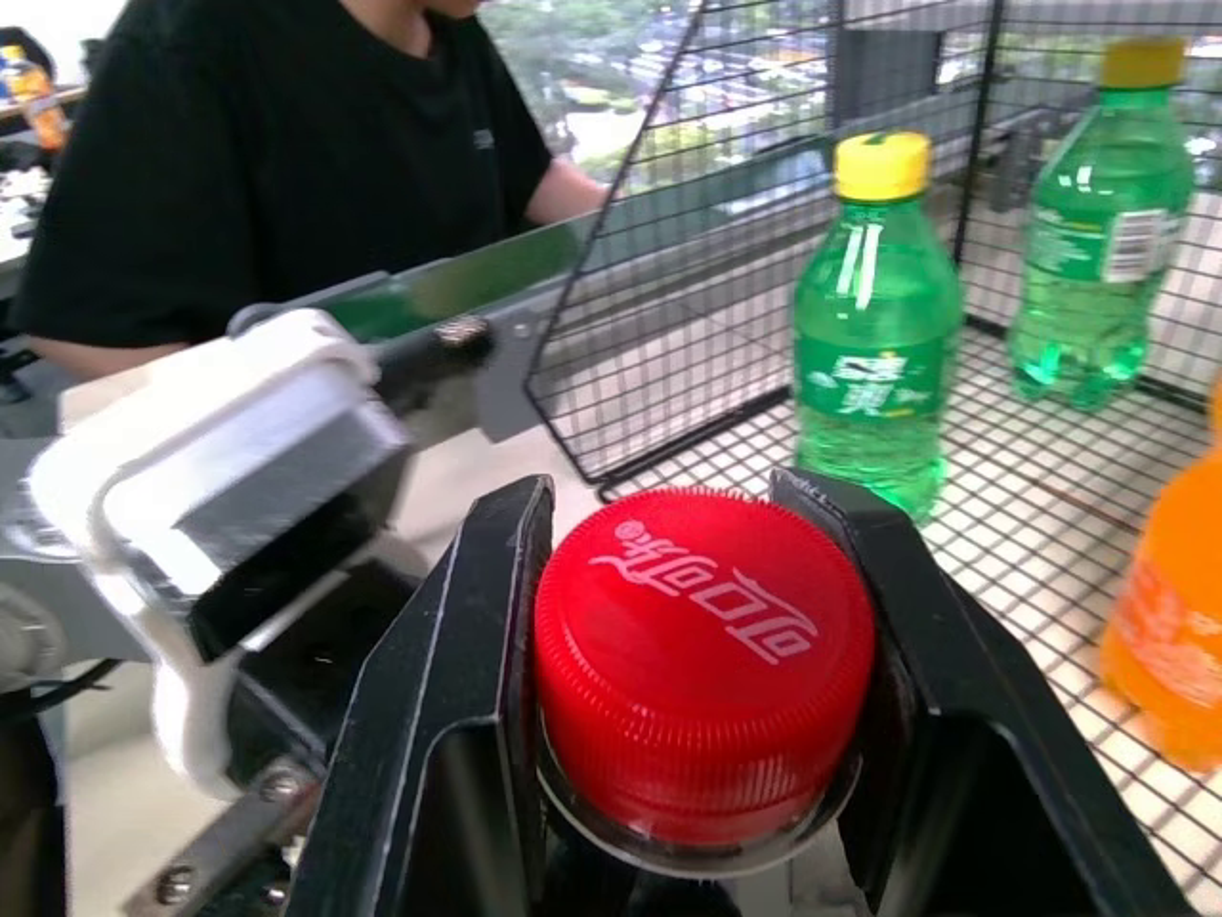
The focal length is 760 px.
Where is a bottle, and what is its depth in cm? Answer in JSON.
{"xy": [881, 295], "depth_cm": 25.2}
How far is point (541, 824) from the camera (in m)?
0.068
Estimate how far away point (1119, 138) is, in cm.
31.0
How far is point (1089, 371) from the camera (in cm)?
35.4
